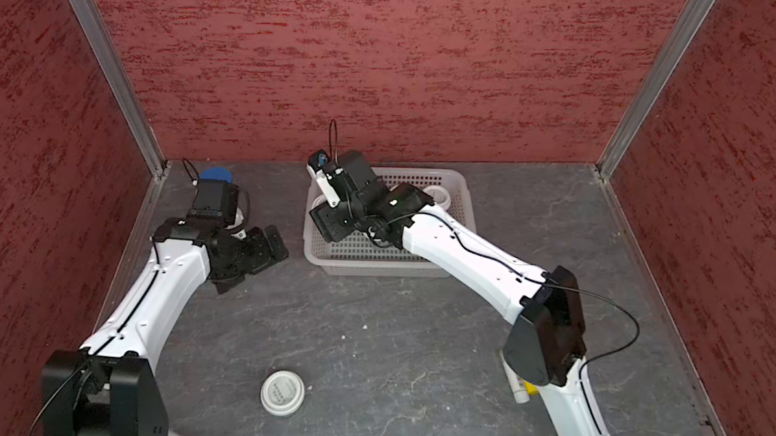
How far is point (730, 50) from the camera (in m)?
0.865
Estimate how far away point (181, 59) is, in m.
1.033
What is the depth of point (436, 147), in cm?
123.5
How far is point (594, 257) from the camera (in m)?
1.061
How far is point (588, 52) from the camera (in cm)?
102.4
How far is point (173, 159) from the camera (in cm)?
125.9
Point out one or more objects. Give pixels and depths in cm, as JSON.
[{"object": "white yogurt cup", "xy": [282, 392], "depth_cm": 80.2}]
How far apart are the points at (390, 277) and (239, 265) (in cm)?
38.8
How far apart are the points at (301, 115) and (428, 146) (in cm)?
33.8
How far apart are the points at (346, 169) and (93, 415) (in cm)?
40.8
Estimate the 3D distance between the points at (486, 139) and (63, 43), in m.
0.952
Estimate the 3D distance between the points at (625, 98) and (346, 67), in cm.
66.6
